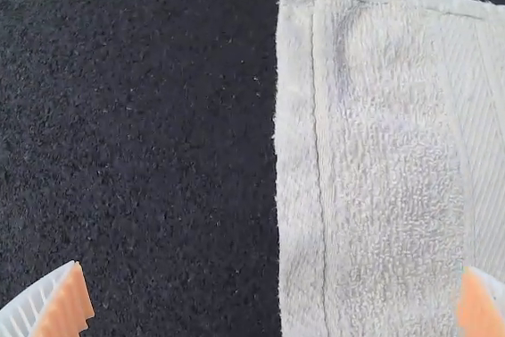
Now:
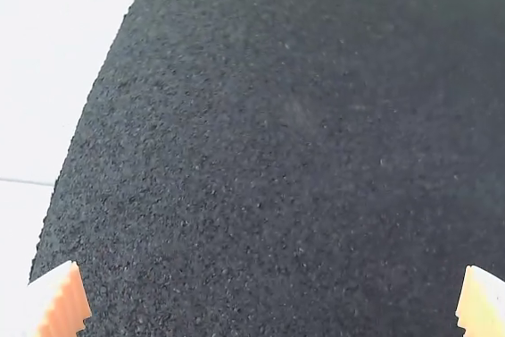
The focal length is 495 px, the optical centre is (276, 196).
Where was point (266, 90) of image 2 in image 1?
out of view
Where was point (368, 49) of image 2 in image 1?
[118, 58]
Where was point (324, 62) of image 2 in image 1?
[49, 105]
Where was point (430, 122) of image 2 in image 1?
[213, 192]
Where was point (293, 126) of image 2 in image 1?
[11, 240]
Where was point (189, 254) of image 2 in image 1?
out of view
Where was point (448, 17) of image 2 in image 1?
out of view
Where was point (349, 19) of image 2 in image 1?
[97, 4]
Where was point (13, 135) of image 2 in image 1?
out of view
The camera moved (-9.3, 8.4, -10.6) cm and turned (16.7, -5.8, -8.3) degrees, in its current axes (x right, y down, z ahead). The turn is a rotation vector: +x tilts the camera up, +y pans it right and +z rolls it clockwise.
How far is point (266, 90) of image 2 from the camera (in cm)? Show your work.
Same point in image 1: out of view, so can't triangulate
Depth ≈ 26.9 cm
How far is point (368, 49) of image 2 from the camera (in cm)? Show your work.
Same point in image 1: (118, 58)
Lens distortion: too large to triangulate
Depth ≈ 28.7 cm
